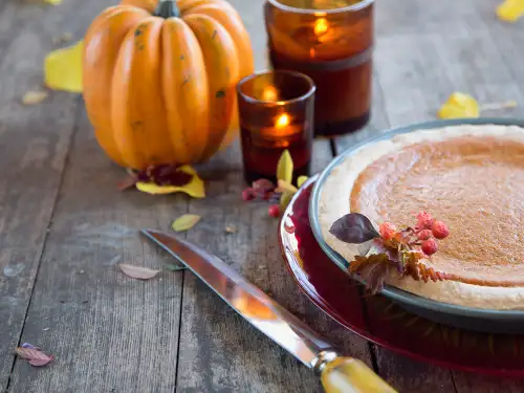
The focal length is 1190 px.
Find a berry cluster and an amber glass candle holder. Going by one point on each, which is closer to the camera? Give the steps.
Berry cluster: pixel (415, 235), depth ≈ 79.9 cm
Amber glass candle holder: pixel (276, 122), depth ≈ 98.2 cm
Compare the depths: 79.9 < 98.2
Answer: berry cluster
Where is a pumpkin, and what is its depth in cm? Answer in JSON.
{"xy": [165, 78], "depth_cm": 98.9}
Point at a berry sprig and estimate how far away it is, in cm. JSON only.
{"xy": [392, 247], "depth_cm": 78.8}
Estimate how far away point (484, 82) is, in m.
1.17
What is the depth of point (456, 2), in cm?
137.0
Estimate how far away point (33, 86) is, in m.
1.19
